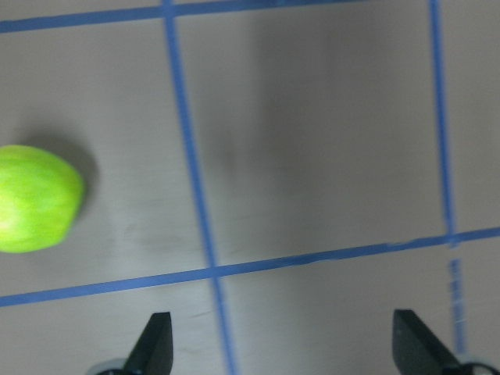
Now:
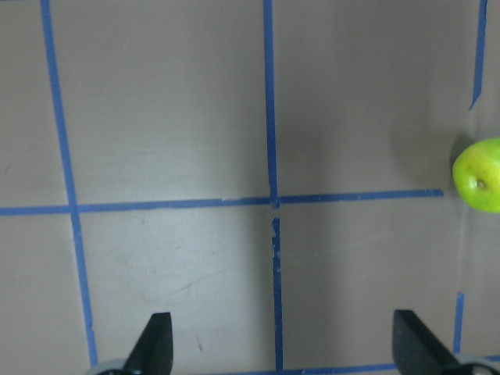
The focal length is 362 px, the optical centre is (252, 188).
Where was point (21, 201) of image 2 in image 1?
[149, 269]
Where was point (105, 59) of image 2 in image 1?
[250, 89]
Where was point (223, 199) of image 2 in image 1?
[390, 244]
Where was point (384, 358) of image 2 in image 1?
out of view
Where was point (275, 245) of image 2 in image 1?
[455, 292]
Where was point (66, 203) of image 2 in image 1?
[207, 266]
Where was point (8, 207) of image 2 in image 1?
[132, 279]
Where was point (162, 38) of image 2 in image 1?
[317, 58]
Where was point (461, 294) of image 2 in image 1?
out of view
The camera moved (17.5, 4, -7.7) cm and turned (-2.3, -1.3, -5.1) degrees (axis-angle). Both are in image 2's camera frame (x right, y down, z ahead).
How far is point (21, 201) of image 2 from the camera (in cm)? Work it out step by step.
Same point in image 1: (149, 269)
Lens distortion: small
With the camera's turn undone = (149, 269) rotated by (2.3, 1.3, 5.1) degrees = (153, 244)
Disparity in x = 153 - 21 = 132 px
Pixels from centre = 153 - 252 = -99 px
Depth = (focal length × move right - pixels from centre × move ahead) / disparity = (362 × 17.5 - (-99) × (-7.7)) / 132 = (6335 - 762.3) / 132 = 5572.7 / 132 = 42.2 cm
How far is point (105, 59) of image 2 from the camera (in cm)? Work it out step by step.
Same point in image 1: (250, 89)
Lens distortion: small
With the camera's turn undone = (250, 89) rotated by (2.3, 1.3, 5.1) degrees = (268, 74)
Disparity in x = 268 - 105 = 163 px
Pixels from centre = 268 - 252 = 16 px
Depth = (focal length × move right - pixels from centre × move ahead) / disparity = (362 × 17.5 - 16 × (-7.7)) / 163 = (6335 - (-123.2)) / 163 = 6458.2 / 163 = 39.6 cm
